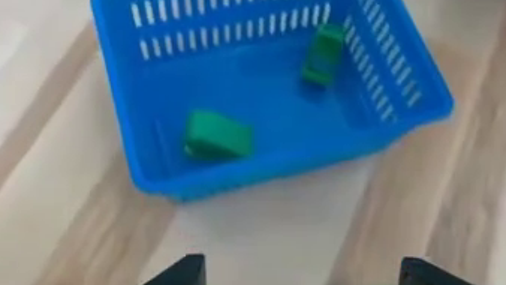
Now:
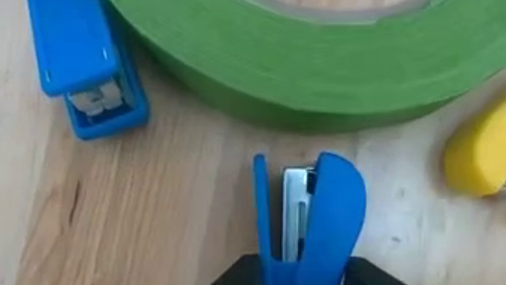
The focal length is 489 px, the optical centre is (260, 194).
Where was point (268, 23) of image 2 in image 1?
out of view
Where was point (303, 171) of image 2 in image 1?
out of view
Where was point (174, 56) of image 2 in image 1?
out of view
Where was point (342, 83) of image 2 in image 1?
out of view
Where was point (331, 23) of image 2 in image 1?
out of view
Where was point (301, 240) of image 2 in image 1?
out of view
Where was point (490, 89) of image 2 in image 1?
out of view
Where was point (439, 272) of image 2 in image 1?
out of view
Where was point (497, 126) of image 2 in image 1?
out of view
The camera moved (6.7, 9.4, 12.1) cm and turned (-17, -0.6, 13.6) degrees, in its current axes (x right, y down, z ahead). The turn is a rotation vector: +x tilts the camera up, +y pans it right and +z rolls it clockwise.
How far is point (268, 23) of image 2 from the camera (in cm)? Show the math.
Match in image 1: out of view, so can't triangulate
Depth ≈ 10.0 cm
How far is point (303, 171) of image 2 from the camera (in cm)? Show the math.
Match in image 1: out of view, so can't triangulate
Depth ≈ 10.8 cm
